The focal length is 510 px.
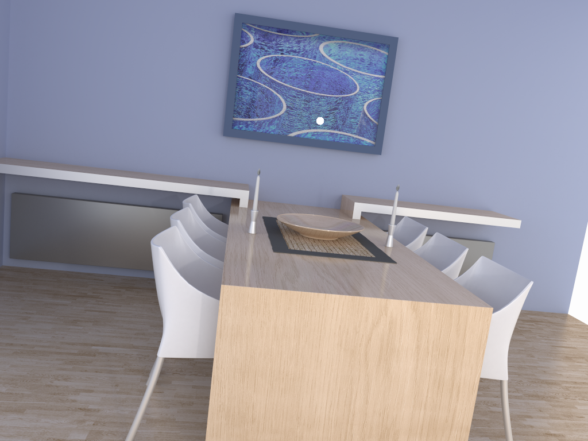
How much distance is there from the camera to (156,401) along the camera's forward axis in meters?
2.31

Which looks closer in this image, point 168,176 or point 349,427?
point 349,427

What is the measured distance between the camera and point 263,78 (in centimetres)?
386

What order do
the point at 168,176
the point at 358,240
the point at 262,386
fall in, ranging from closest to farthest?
the point at 262,386
the point at 358,240
the point at 168,176

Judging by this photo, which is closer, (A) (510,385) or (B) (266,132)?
(A) (510,385)

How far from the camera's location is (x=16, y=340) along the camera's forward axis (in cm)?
273

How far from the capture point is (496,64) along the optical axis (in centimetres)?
409

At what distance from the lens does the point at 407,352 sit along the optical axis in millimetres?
1879

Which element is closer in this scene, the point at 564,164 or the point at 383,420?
the point at 383,420

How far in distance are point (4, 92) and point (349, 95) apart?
255cm

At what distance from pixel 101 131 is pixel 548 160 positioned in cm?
362

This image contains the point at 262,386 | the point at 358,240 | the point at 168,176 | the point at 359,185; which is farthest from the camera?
the point at 359,185

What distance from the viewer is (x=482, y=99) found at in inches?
163

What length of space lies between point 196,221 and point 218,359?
4.00 feet

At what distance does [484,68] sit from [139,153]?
2.81 metres

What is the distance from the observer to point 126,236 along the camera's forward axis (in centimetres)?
394

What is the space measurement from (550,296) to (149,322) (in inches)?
135

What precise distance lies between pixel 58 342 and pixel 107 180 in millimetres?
1180

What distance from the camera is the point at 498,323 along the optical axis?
207cm

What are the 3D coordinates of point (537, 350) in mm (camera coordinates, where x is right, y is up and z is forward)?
(1694, -904, 3540)

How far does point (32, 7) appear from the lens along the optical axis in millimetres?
3666

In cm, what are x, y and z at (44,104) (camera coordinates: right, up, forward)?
(-186, 86, 379)

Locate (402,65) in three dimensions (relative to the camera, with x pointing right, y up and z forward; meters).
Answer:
(0.86, 1.22, 4.01)
